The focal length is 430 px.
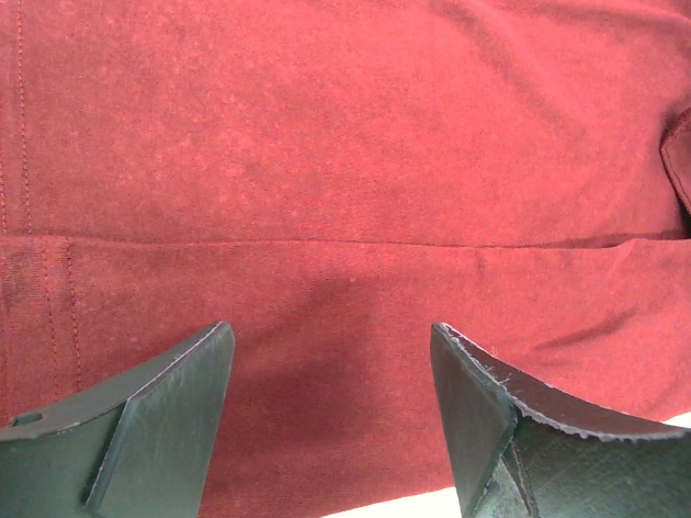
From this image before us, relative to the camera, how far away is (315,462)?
175mm

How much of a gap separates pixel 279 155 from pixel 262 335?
75 millimetres

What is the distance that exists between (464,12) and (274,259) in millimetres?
163

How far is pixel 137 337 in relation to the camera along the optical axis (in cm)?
15.7

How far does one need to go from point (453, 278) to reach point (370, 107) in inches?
3.51

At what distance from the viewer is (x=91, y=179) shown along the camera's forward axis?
0.156 metres

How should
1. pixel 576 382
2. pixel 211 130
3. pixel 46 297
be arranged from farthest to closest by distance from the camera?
1. pixel 576 382
2. pixel 211 130
3. pixel 46 297

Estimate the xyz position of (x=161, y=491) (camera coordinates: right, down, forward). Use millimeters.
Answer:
(-40, 50, 91)

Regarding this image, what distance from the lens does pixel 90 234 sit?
154 mm

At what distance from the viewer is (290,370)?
0.174 meters

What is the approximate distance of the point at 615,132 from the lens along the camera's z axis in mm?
252

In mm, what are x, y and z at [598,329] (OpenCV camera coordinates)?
(141, 39, 233)

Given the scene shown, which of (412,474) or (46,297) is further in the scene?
(412,474)

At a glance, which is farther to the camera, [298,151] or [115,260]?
[298,151]

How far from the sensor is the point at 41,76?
153 mm

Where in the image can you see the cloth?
[347, 159]

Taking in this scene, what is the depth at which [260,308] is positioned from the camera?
0.172m

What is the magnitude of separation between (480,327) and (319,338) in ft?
0.267
